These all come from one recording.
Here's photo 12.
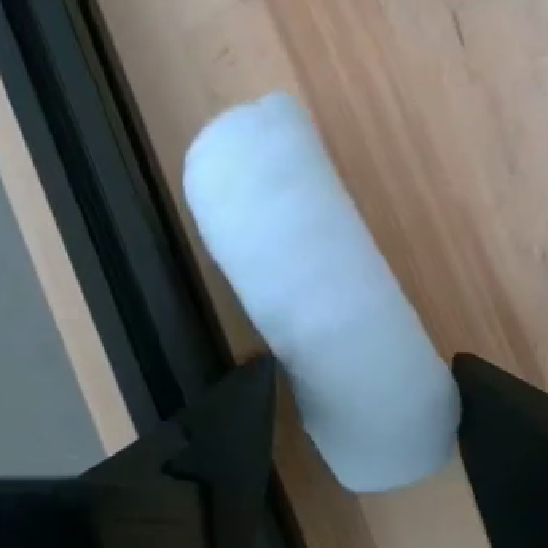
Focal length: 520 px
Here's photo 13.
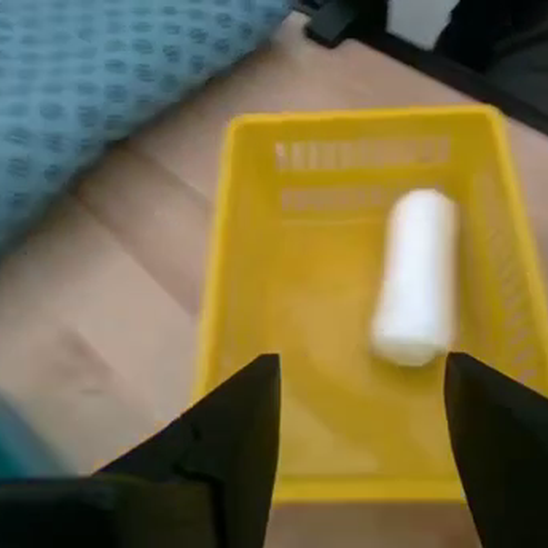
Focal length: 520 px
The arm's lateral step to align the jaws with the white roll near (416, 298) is 3.1 centimetres to the right.
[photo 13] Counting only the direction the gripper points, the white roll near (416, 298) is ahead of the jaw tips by 9.3 centimetres.
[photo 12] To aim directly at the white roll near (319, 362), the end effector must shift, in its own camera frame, up.
